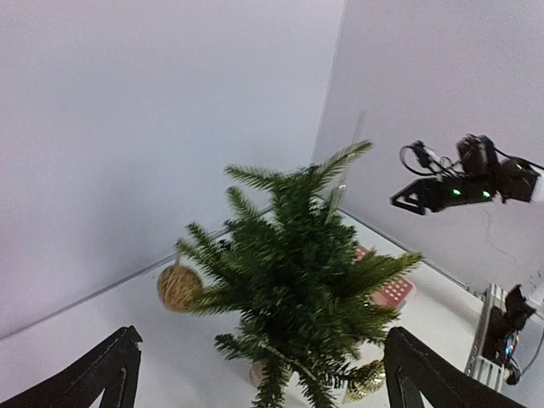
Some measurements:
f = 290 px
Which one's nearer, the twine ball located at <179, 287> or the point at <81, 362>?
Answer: the point at <81, 362>
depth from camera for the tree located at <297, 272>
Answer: 25.6 centimetres
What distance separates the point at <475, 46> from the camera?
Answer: 52.4 centimetres
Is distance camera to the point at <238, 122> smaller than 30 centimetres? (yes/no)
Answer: no
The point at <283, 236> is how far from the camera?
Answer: 26.8 centimetres
